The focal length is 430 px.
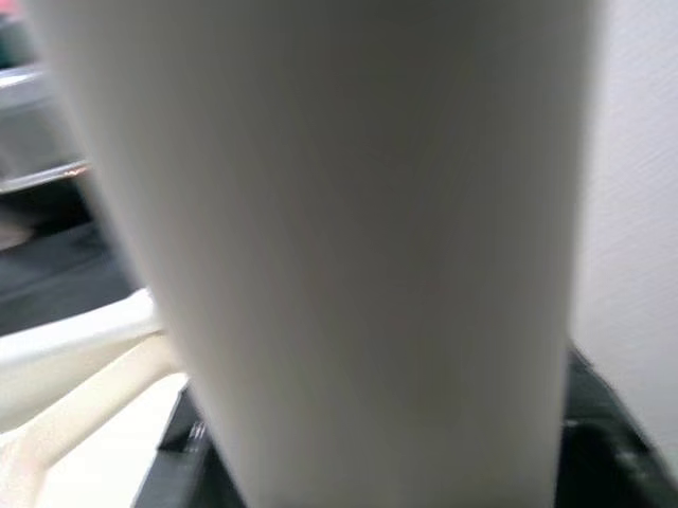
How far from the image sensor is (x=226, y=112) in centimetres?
4.4

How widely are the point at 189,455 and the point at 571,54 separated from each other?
0.238ft

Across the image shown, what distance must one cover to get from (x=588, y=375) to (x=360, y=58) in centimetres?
5.9

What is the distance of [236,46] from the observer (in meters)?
0.041

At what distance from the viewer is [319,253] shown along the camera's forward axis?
1.90 inches

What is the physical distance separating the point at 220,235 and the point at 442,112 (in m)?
0.028

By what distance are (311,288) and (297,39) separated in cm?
2.6

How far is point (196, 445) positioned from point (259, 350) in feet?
0.072

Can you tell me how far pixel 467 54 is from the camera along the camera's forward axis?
0.139 ft

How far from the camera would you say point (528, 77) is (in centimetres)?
4.5

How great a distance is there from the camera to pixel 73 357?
0.309m

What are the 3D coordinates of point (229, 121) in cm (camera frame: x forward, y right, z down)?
(4.4, -1.2, -1.4)

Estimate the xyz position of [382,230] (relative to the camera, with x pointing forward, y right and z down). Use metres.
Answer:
(0.047, 0.005, -0.002)

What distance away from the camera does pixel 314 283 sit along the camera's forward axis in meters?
0.050

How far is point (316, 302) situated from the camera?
0.051 metres

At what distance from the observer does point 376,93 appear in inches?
1.68

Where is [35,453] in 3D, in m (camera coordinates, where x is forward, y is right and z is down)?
(0.279, -0.201, 0.132)

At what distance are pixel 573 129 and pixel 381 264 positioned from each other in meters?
0.028
